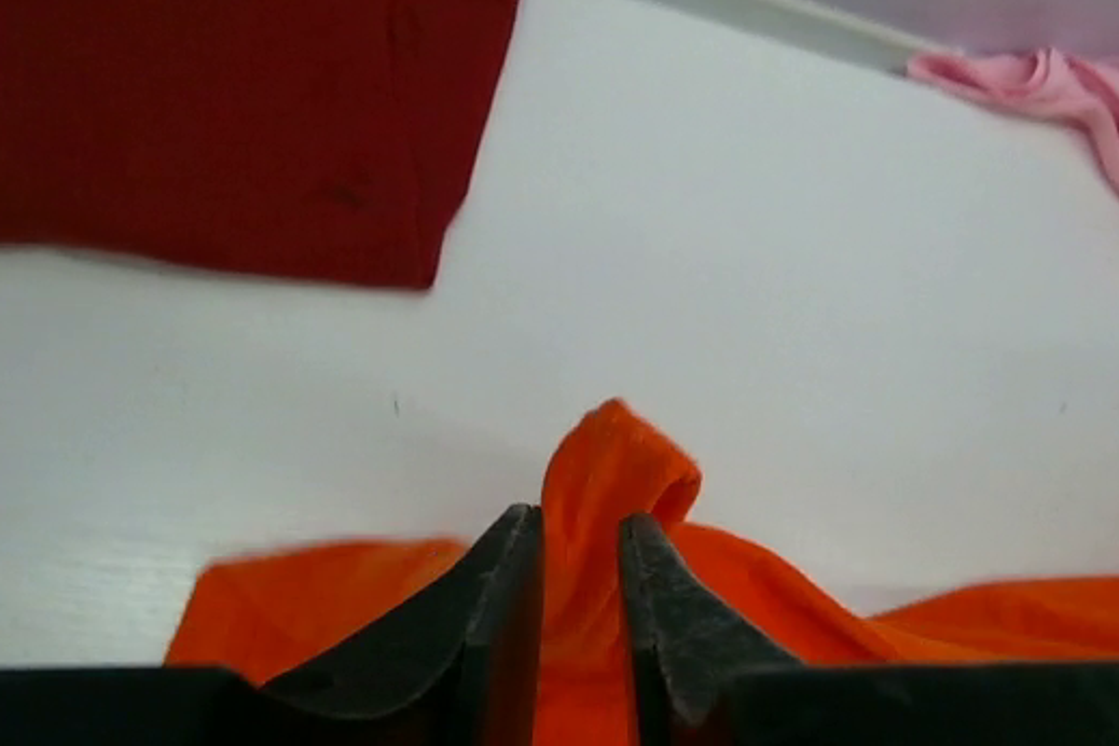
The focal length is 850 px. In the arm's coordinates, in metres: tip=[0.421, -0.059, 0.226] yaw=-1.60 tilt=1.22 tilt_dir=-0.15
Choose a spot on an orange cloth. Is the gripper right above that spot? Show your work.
Orange cloth: pixel (261, 613)
Going straight down, the gripper lands at: (437, 624)
Offset right in the picture ≈ -0.066 m
Offset up in the picture ≈ 0.002 m
Picture right, in the arm's axes = (cos(yaw), sin(yaw)) = (cos(-1.60), sin(-1.60)) = (-0.029, -1.000)
Picture up, in the arm's axes = (-sin(yaw), cos(yaw)) = (1.000, -0.029)
Move = offset right × picture right + offset up × picture up = -0.066 × (-0.029, -1.000) + 0.002 × (1.000, -0.029) = (0.004, 0.066) m
New position = tip + move = (0.421, -0.059) + (0.004, 0.066) = (0.425, 0.007) m
Distance to move = √(0.004² + 0.066²) = 0.066 m
Lined up (within 0.02 m)? 0.066 ≥ 0.02, so no
